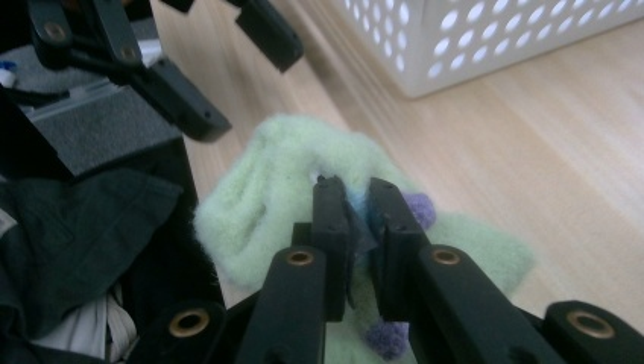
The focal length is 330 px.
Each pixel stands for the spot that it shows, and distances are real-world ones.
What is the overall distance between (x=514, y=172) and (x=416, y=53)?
3.23 inches

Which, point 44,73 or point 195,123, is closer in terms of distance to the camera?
point 195,123

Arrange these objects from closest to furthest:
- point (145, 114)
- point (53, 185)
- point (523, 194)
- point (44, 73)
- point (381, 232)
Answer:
point (381, 232) < point (523, 194) < point (53, 185) < point (145, 114) < point (44, 73)

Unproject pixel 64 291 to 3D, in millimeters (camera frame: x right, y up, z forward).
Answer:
(-177, -76, 226)

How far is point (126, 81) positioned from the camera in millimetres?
136

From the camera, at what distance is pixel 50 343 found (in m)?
0.214

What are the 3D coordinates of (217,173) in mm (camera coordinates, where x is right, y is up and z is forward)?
(-60, 5, 192)

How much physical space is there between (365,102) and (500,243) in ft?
0.400

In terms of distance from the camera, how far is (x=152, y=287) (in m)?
0.241

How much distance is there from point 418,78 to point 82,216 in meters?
0.281

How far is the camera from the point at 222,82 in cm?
23.3

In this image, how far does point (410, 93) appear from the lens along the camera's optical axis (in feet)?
0.660

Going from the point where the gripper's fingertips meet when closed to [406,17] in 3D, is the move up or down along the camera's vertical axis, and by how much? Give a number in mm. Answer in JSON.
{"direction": "up", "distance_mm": 91}

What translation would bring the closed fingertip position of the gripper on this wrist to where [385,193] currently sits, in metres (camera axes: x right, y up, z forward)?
(0.009, 0.003, -0.019)

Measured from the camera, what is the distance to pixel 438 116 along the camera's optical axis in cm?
20.1

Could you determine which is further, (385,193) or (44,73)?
(44,73)

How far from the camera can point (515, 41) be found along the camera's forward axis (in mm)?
195

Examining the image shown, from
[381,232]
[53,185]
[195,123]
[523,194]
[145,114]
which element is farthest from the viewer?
[145,114]

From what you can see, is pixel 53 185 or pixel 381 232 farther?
pixel 53 185

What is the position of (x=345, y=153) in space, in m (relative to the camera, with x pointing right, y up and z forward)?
(0.008, 0.010, 0.116)

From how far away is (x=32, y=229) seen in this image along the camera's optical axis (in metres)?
0.263

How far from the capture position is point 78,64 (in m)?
0.125

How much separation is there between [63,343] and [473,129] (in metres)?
0.295

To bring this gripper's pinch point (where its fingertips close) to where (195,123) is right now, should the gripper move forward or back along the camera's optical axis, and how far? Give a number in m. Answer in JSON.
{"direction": "forward", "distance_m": 0.032}

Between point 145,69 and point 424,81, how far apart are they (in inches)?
5.76

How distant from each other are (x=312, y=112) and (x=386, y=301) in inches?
6.05

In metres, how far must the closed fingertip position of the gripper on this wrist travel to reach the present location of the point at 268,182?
0.029
